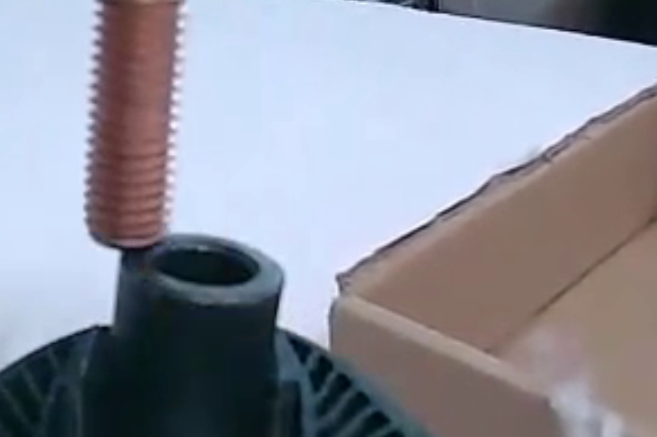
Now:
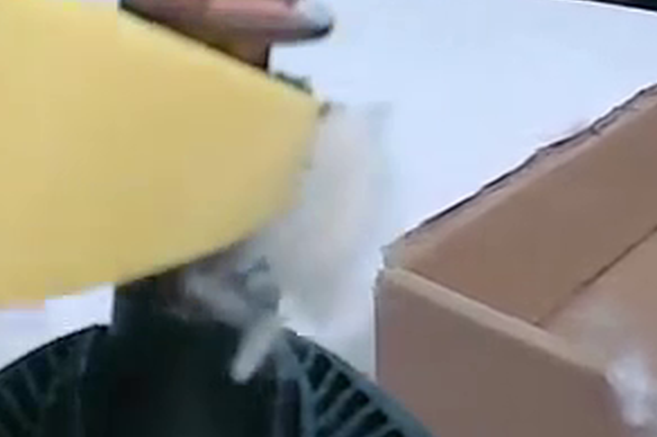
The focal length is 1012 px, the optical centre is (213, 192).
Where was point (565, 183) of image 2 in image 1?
[518, 210]
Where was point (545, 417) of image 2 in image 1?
out of view
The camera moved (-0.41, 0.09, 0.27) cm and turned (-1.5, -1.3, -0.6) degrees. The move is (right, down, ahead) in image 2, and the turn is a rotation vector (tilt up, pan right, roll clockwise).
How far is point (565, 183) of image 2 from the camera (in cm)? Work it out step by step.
Same point in image 1: (518, 210)
Lens distortion: small
Without the rotation = (518, 210) rotated by (1.5, 1.3, 0.6) degrees = (543, 187)
Parallax in x = 543 - 565 = -22 px
Pixels from centre = 543 - 213 = 330 px
Depth = (focal length * move right - pixels from centre * move ahead) / parallax = (1012 * (-0.41) - 330 * 0.27) / (-22) = (-414.92 - 89.1) / (-22) = -504.02 / (-22) = 22.9 cm
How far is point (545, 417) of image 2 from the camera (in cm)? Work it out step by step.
Same point in image 1: out of view, so can't triangulate
Depth by eye ≈ 16.3 cm
